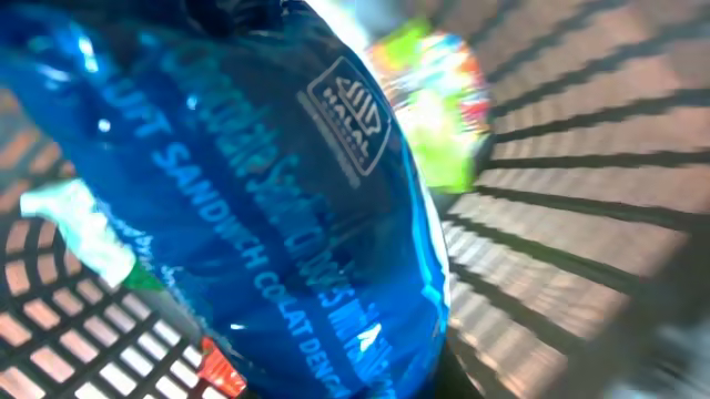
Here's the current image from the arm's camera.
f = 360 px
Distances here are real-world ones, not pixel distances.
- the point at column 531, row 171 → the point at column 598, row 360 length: 17cm
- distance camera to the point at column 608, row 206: 19cm
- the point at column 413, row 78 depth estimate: 26cm
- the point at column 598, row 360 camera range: 14cm
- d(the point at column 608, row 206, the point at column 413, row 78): 15cm
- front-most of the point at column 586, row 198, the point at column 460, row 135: The point at column 586, row 198
